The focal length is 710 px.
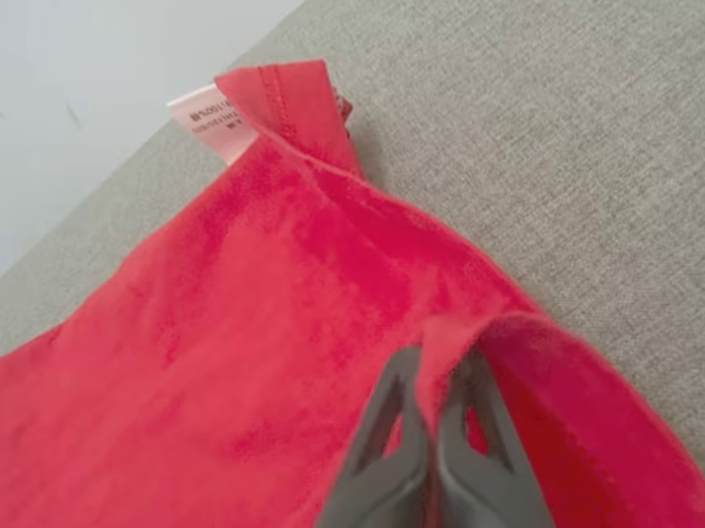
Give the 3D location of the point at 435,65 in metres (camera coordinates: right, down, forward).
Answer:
(0.028, -0.065, 0.238)

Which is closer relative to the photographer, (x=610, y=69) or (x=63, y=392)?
(x=610, y=69)

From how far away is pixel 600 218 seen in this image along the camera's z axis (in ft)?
0.509

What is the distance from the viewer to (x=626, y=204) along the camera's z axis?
15.3 cm

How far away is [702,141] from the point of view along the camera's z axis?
150mm

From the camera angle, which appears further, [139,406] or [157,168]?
[157,168]

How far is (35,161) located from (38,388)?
37.0 cm

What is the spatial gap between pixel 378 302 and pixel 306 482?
0.046 metres

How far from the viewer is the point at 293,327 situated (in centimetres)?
18.7

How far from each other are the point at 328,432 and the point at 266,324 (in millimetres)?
45

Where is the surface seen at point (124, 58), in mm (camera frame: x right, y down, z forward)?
(-157, -142, 539)

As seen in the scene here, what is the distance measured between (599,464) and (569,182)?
7.7 centimetres

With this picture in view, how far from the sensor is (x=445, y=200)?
19.2 cm

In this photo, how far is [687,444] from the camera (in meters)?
0.116

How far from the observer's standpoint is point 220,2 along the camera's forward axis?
52.9cm

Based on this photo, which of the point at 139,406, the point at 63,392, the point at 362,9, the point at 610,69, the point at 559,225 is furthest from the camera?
the point at 362,9

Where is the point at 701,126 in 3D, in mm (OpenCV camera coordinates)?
(79, -32, 153)

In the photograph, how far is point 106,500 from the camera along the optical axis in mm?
188

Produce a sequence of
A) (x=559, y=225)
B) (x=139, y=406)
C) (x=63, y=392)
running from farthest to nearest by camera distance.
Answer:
(x=63, y=392) → (x=139, y=406) → (x=559, y=225)

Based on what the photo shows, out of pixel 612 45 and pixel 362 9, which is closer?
pixel 612 45

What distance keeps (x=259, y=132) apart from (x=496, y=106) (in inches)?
2.67

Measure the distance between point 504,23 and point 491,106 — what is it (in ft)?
0.130

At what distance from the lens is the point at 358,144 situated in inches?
9.37
